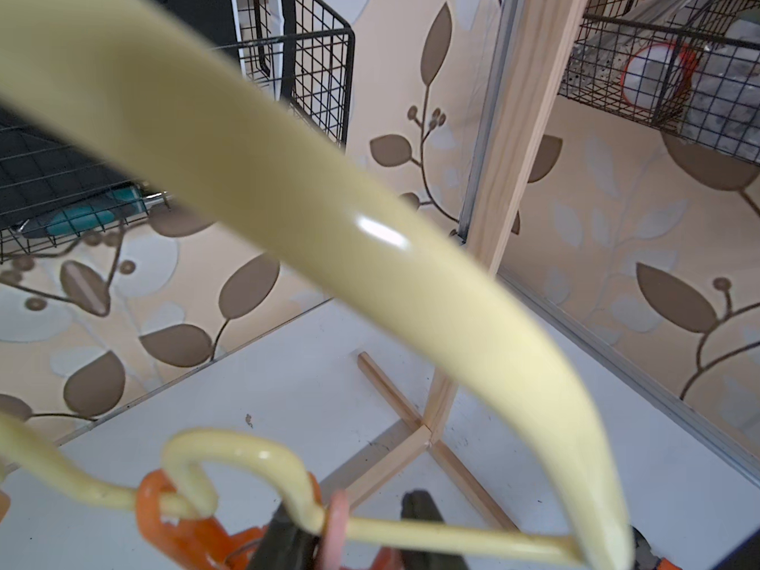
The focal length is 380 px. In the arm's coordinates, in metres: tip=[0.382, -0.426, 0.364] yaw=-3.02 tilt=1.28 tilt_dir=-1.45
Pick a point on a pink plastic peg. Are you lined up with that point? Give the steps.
Pink plastic peg: pixel (337, 521)
Spot straight below the gripper: (357, 510)
Error right in the picture ≈ -0.004 m
Error up in the picture ≈ -0.008 m
Picture right, in the arm's axes = (cos(yaw), sin(yaw)) = (cos(-3.02), sin(-3.02)) = (-0.993, -0.121)
Picture up, in the arm's axes = (-sin(yaw), cos(yaw)) = (0.121, -0.993)
Move = error right · picture right + error up · picture up = -0.004 · (-0.993, -0.121) + (-0.008) · (0.121, -0.993) = (0.003, 0.008) m
Goal = tip + move = (0.382, -0.426) + (0.003, 0.008) = (0.385, -0.418) m
Distance to move = √(0.003² + 0.008²) = 0.009 m
Lined up (within 0.02 m)? 0.009 < 0.02, so yes
